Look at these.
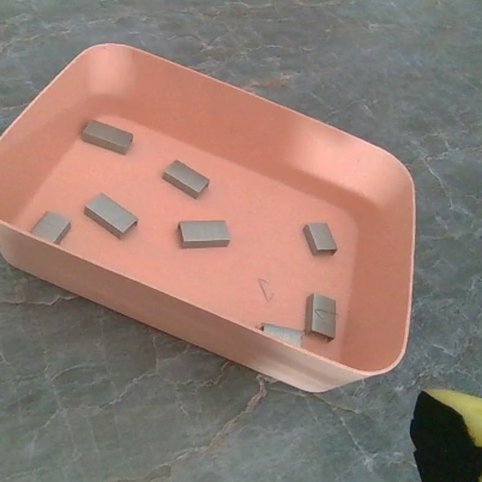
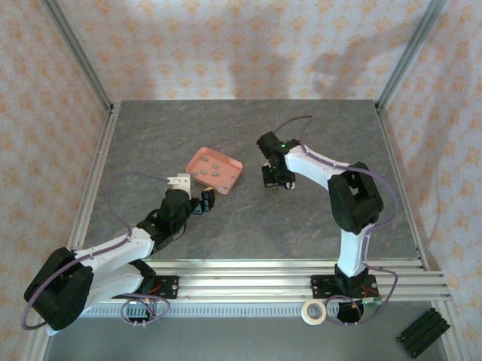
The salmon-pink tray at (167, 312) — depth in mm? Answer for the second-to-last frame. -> 184
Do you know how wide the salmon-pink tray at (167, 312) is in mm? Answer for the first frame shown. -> 182
